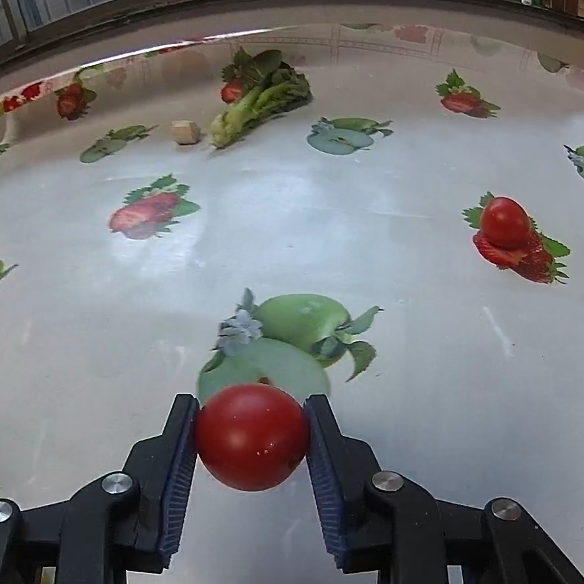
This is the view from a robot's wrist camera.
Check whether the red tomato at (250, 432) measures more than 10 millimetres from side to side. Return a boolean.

True

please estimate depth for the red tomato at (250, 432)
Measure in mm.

98 millimetres

